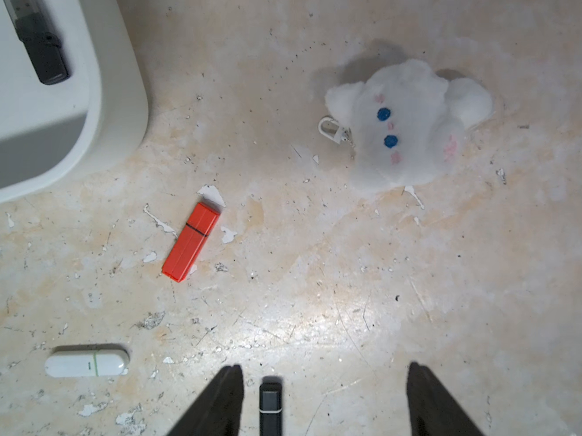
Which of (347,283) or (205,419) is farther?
(347,283)

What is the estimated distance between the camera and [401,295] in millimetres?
217

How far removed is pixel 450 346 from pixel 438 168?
0.446 feet

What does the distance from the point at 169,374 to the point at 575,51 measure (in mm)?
363

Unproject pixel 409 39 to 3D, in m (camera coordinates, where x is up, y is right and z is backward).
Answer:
(0.111, 0.080, -0.193)

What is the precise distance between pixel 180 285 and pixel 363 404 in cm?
16.6

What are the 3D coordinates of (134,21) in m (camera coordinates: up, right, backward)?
(0.122, -0.103, -0.204)

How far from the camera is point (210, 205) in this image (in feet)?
0.715

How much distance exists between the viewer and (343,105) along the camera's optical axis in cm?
17.5

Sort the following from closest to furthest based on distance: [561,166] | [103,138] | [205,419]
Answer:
[205,419], [103,138], [561,166]

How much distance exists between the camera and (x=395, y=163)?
168 millimetres

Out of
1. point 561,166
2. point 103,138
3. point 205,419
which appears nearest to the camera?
point 205,419

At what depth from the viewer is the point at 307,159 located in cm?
20.9

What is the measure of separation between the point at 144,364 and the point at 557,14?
14.77 inches

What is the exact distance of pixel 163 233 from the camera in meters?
0.223

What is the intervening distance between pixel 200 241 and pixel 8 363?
181mm

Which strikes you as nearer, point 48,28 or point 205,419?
point 205,419

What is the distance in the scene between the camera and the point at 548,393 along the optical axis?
0.719ft

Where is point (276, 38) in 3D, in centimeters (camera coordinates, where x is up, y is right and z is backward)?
(11.2, -0.9, -19.9)

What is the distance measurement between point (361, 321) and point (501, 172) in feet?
0.466

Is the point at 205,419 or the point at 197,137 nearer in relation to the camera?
the point at 205,419

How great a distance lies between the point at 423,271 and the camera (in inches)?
8.41

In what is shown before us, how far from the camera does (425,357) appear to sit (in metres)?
0.222
